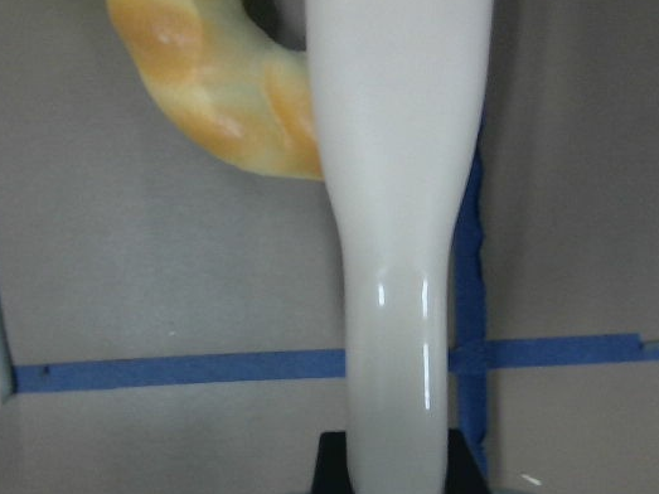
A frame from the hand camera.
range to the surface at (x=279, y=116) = 144 mm.
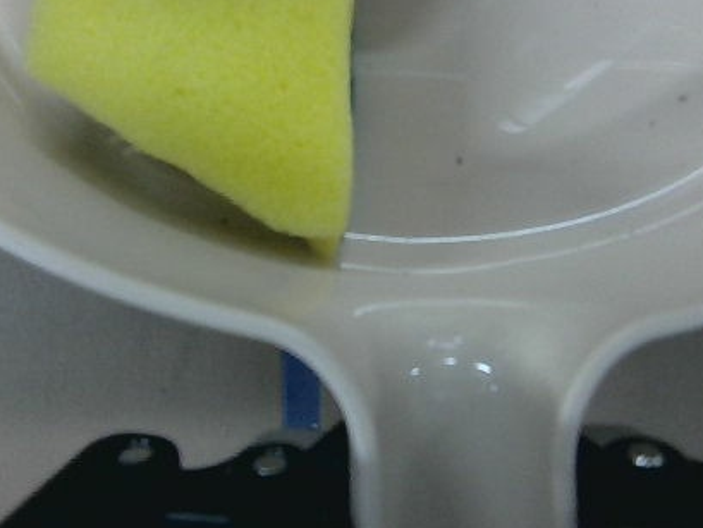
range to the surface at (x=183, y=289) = 142 mm.
